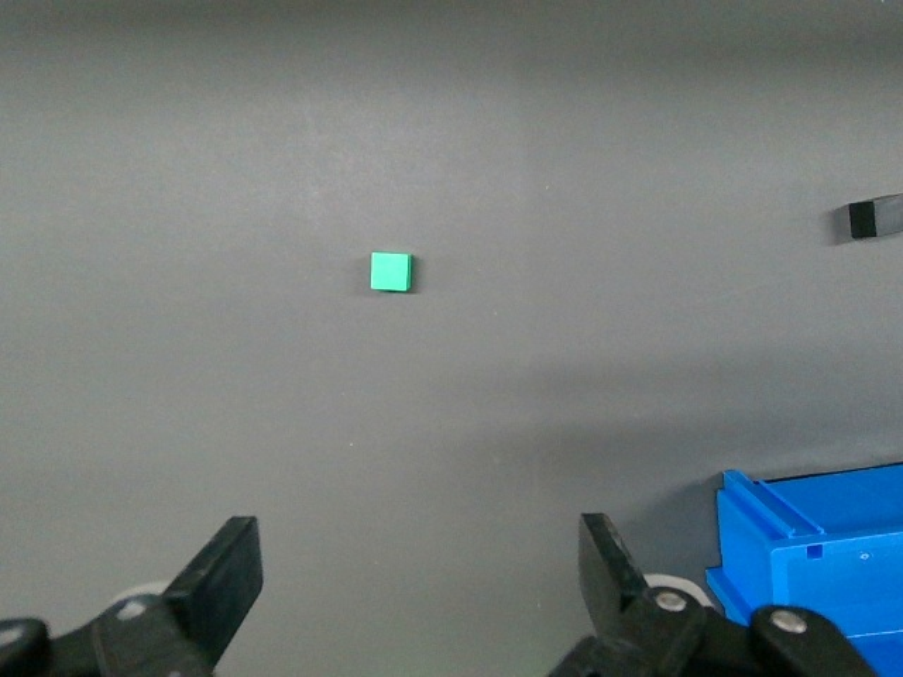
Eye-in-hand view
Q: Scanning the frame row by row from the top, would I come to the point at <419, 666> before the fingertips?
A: No.
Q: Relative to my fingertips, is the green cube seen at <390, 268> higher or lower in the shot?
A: The green cube seen at <390, 268> is higher in the shot.
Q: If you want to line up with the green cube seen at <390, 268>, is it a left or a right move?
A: Left!
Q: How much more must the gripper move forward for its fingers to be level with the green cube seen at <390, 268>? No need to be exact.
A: Estimated 39 centimetres.
